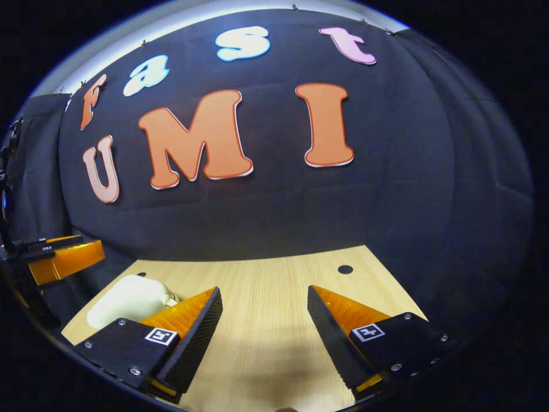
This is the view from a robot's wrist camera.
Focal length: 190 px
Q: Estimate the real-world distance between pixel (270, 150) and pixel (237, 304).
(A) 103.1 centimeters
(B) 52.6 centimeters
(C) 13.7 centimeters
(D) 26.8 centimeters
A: B
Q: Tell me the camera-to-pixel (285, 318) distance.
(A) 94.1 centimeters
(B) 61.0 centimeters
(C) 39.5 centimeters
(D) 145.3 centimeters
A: C
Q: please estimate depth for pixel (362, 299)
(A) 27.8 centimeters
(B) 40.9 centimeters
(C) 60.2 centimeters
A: B
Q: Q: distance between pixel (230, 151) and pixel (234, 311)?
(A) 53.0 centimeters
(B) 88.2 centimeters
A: A
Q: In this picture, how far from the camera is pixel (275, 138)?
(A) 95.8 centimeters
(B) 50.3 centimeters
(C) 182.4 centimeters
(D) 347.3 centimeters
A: B
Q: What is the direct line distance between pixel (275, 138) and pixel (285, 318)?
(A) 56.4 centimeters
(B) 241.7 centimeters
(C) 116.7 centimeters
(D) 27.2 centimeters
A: A
